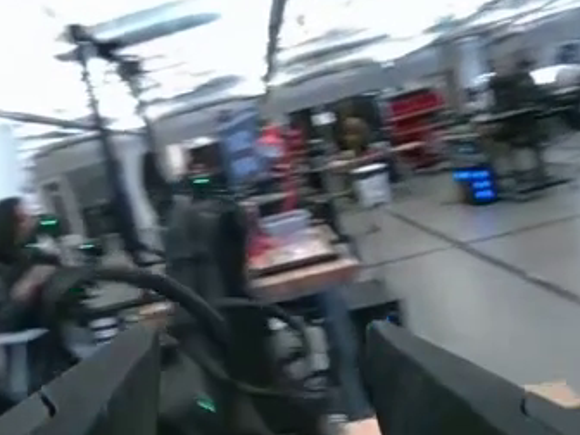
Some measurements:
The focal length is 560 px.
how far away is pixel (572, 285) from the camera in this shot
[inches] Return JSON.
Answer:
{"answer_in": 139.9}
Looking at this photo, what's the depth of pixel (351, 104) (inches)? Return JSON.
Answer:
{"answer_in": 240.6}
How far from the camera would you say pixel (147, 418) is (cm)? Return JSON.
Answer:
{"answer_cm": 8.8}
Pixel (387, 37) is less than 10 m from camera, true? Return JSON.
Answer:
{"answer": true}
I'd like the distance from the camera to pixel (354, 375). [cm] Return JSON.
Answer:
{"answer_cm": 238.3}
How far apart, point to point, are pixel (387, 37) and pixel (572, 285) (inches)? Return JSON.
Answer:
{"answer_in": 130.6}
